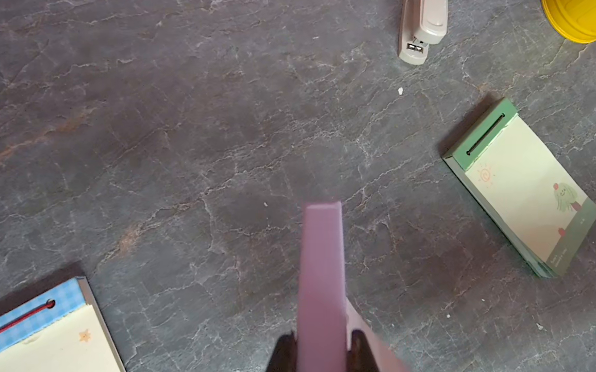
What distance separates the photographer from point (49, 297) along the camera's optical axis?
10.02 inches

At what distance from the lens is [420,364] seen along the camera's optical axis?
30.4 centimetres

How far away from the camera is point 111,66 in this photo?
0.985 feet

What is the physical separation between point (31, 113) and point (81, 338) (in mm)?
167

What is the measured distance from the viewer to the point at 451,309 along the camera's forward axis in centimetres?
31.5

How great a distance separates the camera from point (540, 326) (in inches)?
12.79

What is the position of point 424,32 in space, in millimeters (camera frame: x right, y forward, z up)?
(117, 303, 133)

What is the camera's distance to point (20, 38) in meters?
0.292

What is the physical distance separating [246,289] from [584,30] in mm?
447

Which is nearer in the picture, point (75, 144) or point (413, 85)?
point (75, 144)

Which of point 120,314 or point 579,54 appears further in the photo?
point 579,54

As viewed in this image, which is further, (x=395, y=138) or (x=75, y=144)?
(x=395, y=138)

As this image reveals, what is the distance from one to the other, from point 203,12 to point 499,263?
1.174 ft

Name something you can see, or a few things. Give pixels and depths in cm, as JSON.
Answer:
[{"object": "beige stapler", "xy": [424, 9], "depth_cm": 30.5}]

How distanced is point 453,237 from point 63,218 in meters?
0.329

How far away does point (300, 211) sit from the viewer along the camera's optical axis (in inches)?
12.07

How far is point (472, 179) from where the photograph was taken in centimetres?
32.0

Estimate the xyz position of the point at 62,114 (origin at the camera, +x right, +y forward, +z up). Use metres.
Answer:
(-0.189, 0.289, 0.056)
